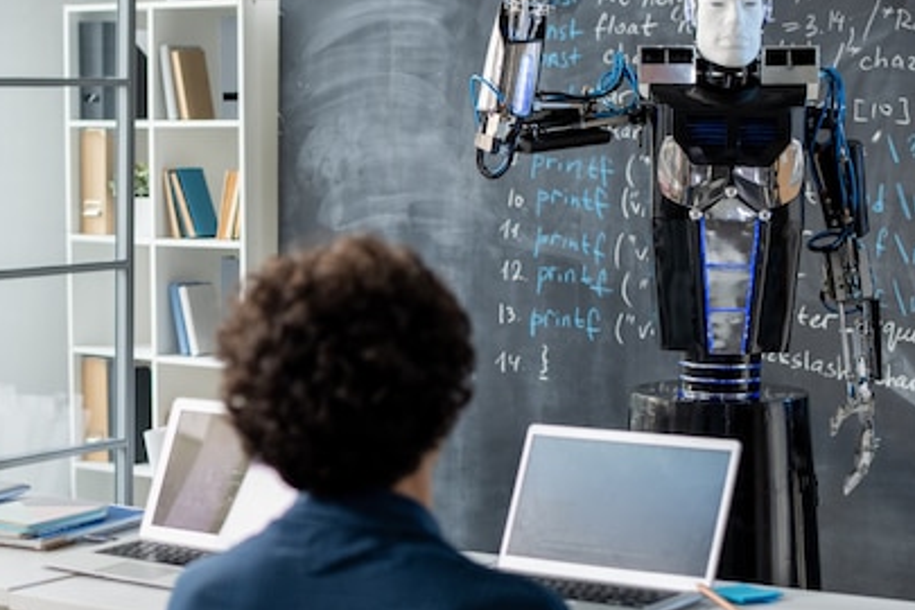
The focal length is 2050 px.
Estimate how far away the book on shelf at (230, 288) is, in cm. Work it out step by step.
Edge pixels: (228, 255), (228, 314)
Physical span ≈ 17.0 cm
Span in the image = 314 − 255 = 59 px
Distance from the camera = focal length × physical span ÷ span in the image = 2050 × 17.0 ÷ 59 = 590.7 cm
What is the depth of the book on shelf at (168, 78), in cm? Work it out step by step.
Edge pixels: (163, 44), (173, 120)
Physical span ≈ 21.9 cm
Span in the image = √((173 − 163)² + (120 − 44)²) = 77 px
Distance from the camera = focal length × physical span ÷ span in the image = 2050 × 21.9 ÷ 77 = 583.1 cm
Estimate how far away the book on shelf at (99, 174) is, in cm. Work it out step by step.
Edge pixels: (96, 127), (97, 235)
Physical span ≈ 27.1 cm
Span in the image = √((97 − 96)² + (235 − 127)²) = 108 px
Distance from the camera = focal length × physical span ÷ span in the image = 2050 × 27.1 ÷ 108 = 514.4 cm
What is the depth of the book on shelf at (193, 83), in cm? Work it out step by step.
Edge pixels: (185, 45), (196, 120)
Physical span ≈ 21.5 cm
Span in the image = √((196 − 185)² + (120 − 45)²) = 76 px
Distance from the camera = focal length × physical span ÷ span in the image = 2050 × 21.5 ÷ 76 = 579.9 cm
